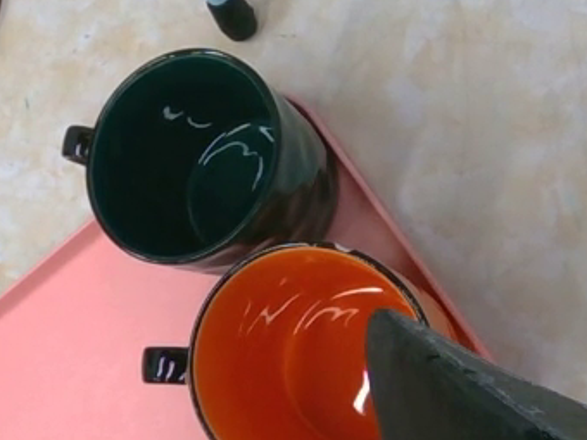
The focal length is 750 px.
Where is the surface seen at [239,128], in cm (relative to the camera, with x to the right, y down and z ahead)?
(-2.8, -4.5, 36.6)

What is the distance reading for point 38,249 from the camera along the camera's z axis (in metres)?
0.422

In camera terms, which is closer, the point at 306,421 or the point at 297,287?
the point at 297,287

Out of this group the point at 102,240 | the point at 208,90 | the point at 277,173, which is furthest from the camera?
the point at 102,240

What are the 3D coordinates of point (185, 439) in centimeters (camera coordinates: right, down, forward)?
(-5.4, 10.9, 36.5)

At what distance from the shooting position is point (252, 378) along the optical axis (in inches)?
11.77

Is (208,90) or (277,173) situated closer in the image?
(277,173)

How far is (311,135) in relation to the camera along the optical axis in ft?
1.079

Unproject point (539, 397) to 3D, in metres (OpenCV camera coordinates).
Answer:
(0.032, 0.024, 0.105)

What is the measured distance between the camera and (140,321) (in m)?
0.387

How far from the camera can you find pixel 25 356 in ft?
1.347

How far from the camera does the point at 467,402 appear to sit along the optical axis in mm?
107

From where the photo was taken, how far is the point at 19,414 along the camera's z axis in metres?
0.404

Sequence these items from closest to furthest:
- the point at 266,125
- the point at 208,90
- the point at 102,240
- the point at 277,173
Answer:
the point at 277,173
the point at 208,90
the point at 266,125
the point at 102,240

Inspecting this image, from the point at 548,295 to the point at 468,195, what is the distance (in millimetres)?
53

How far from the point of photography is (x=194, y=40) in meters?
0.408

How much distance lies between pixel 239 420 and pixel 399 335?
16.5cm

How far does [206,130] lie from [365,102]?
0.251 ft

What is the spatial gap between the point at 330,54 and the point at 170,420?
7.83 inches

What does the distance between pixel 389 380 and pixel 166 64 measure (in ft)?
0.662

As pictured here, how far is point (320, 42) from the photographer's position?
0.380 metres

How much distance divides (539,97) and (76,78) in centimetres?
25.2

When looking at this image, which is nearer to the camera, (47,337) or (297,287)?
(297,287)
